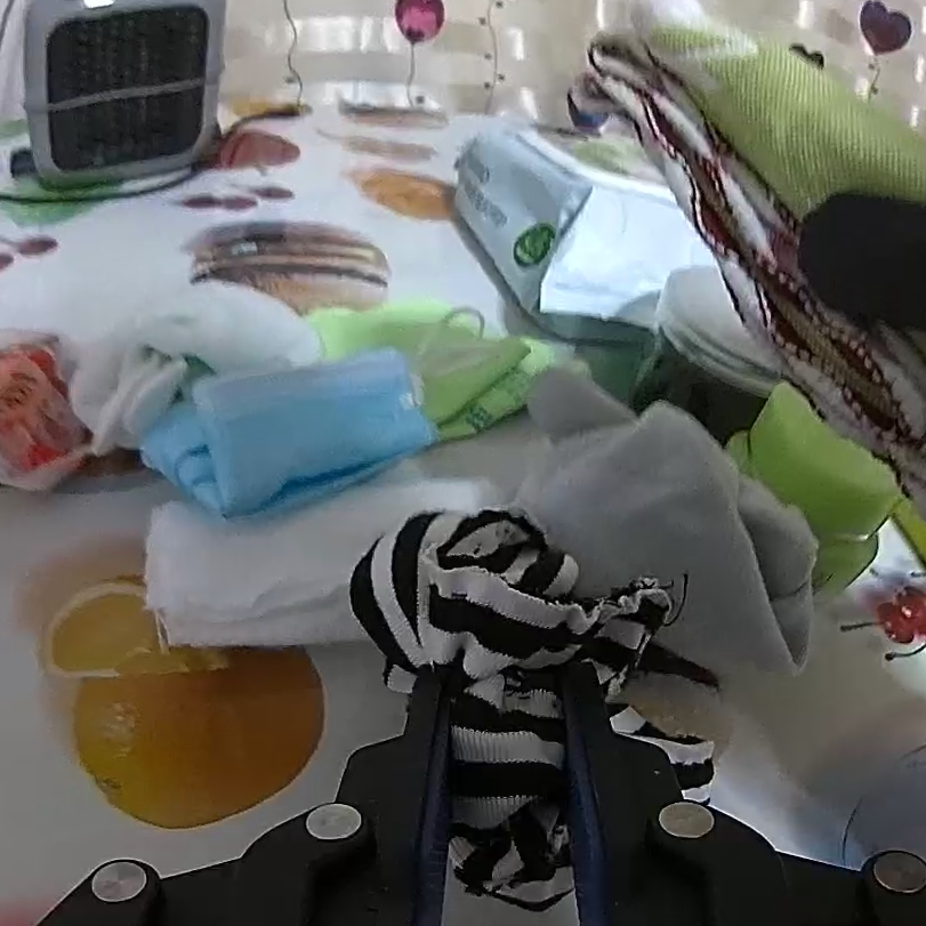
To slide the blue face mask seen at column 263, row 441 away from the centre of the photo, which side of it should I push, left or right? right
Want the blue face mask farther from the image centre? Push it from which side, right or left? right
